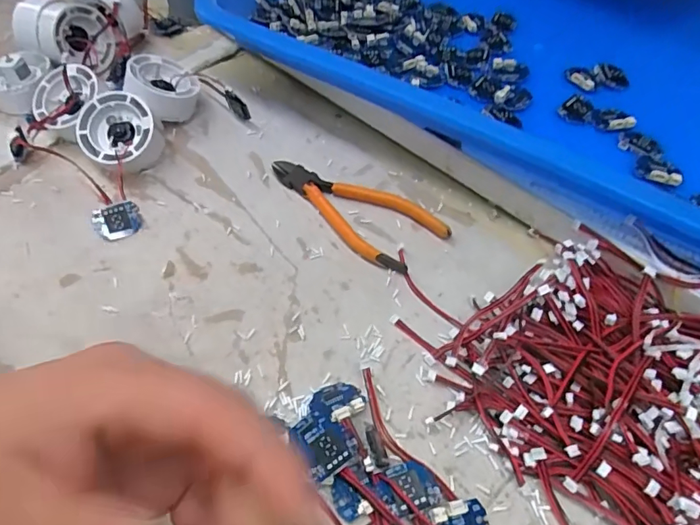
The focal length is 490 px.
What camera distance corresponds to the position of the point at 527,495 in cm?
23.4

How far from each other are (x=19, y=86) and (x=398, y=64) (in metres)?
0.306

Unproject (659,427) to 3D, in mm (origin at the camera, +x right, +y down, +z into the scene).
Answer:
(146, 78, 233)

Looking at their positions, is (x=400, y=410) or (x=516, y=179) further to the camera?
(x=516, y=179)

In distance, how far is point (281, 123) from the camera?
0.403 m

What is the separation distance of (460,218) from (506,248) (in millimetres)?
39

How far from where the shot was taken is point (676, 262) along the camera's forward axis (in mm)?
281

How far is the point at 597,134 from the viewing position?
338 mm

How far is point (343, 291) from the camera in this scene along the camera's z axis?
1.010ft

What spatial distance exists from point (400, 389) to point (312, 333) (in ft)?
0.196

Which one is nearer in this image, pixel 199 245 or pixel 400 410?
pixel 400 410

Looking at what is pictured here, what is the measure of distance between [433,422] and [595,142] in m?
0.219

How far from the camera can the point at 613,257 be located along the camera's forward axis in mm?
293

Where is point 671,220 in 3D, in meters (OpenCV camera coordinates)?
(0.188, -0.025, 0.289)

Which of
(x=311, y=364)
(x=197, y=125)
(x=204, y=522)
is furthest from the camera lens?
(x=197, y=125)

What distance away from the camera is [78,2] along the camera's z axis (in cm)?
43.1

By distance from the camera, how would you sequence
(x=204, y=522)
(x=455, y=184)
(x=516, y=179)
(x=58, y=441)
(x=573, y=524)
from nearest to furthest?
1. (x=58, y=441)
2. (x=204, y=522)
3. (x=573, y=524)
4. (x=516, y=179)
5. (x=455, y=184)

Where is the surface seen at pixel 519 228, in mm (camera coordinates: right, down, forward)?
(114, -23, 333)

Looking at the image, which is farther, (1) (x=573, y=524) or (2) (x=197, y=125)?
(2) (x=197, y=125)

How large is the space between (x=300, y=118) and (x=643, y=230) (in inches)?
10.27

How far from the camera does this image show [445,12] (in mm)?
418

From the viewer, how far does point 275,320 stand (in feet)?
0.963

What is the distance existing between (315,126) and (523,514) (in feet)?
0.990
